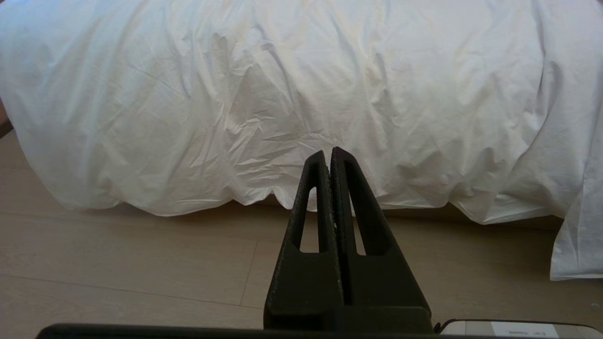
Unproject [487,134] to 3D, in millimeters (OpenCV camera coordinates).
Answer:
(326, -69, 544)

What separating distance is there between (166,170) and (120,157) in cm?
10.8

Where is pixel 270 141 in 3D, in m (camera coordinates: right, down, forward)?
(-0.067, -0.066, 0.648)

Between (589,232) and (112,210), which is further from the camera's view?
(112,210)

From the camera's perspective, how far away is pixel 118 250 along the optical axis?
3.004ft

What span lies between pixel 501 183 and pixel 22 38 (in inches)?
40.30

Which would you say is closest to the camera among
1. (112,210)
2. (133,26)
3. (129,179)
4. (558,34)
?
(558,34)

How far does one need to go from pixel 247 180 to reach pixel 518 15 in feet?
2.036

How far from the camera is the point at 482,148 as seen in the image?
21.83 inches

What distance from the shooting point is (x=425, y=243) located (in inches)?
35.48

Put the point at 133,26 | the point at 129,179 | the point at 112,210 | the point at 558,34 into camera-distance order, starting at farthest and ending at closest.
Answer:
the point at 112,210 → the point at 129,179 → the point at 133,26 → the point at 558,34

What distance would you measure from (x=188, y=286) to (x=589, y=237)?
3.000ft

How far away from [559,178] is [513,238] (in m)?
0.406

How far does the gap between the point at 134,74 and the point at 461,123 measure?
2.084 feet

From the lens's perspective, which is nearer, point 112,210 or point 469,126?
point 469,126

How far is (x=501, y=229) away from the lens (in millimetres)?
922

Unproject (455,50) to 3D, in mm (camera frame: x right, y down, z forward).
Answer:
(266, -216, 536)

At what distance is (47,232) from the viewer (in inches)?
38.04

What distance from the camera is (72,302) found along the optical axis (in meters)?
0.809

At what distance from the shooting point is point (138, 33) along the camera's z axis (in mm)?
611

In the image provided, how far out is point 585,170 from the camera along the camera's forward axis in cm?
54.4

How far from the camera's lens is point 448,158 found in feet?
1.881

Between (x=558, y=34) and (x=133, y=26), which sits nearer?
(x=558, y=34)
